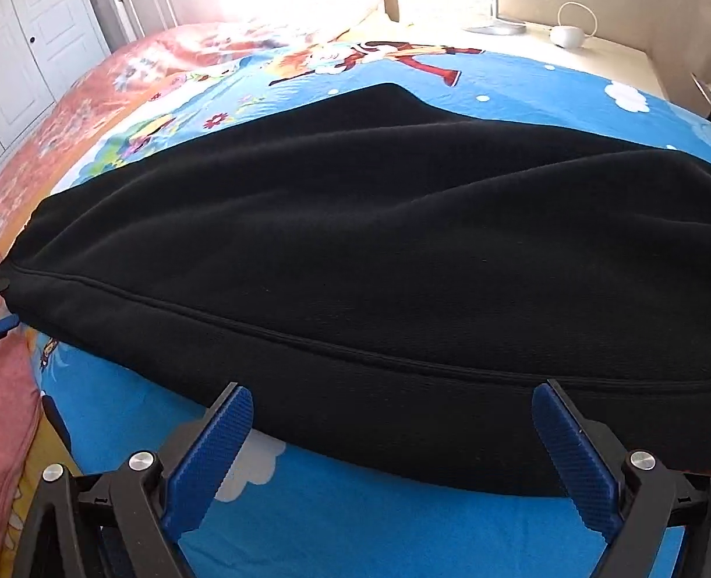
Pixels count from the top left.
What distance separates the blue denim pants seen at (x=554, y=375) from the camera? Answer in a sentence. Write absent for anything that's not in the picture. absent
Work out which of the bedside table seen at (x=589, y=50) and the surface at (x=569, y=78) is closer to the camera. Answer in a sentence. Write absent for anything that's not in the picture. In the depth comparison of the bedside table seen at (x=589, y=50) and the surface at (x=569, y=78), the closer one is the surface at (x=569, y=78).
